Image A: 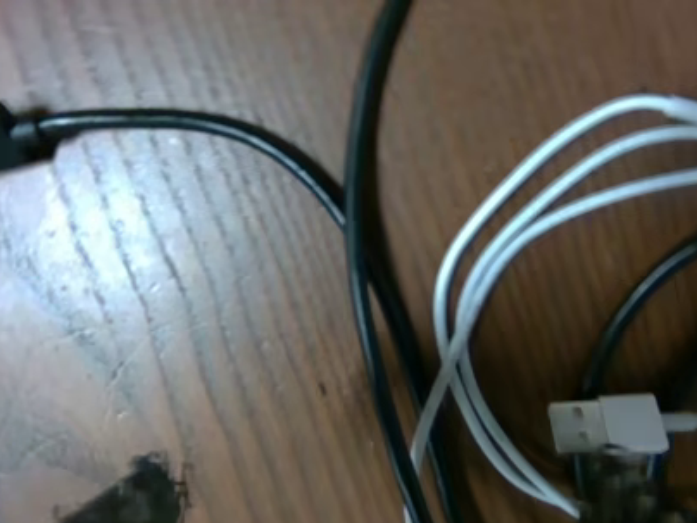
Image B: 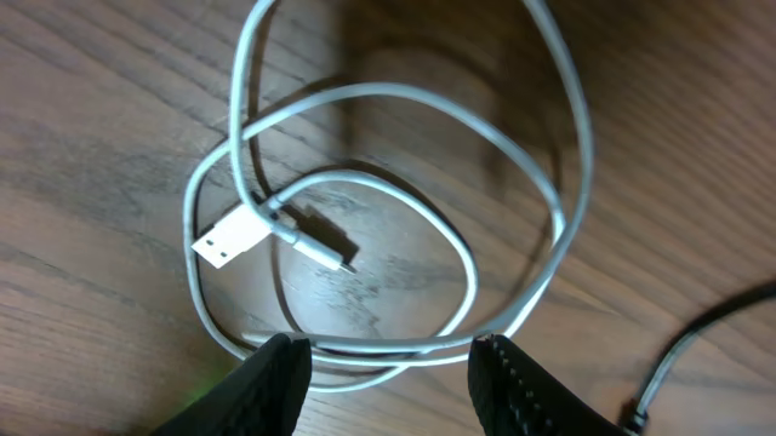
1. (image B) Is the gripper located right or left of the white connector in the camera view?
Right
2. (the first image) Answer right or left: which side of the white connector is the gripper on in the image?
Left
